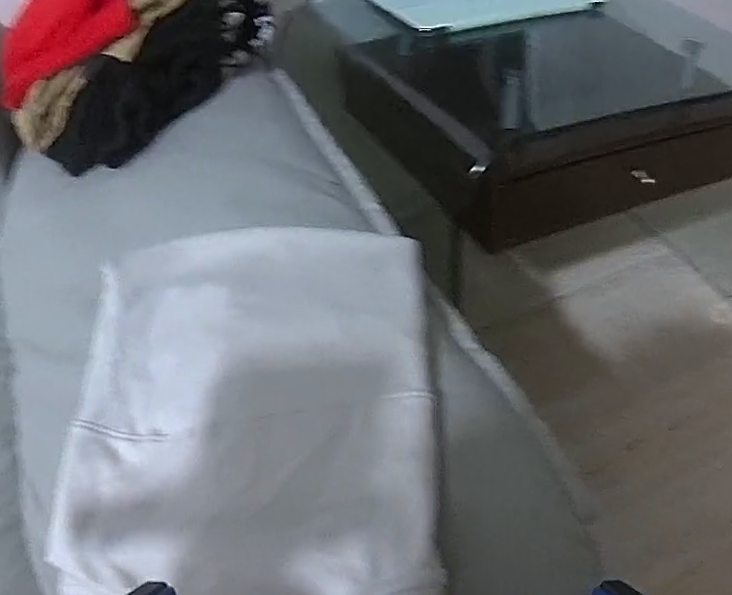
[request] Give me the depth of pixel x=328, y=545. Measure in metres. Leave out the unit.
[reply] 0.311
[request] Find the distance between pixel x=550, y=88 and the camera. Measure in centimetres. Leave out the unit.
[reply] 67.8
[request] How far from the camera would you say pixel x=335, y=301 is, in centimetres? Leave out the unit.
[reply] 40.4
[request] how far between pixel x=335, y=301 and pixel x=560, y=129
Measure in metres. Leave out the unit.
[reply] 0.333
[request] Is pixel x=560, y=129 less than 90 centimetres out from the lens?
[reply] yep
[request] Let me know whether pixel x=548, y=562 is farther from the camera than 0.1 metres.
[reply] yep
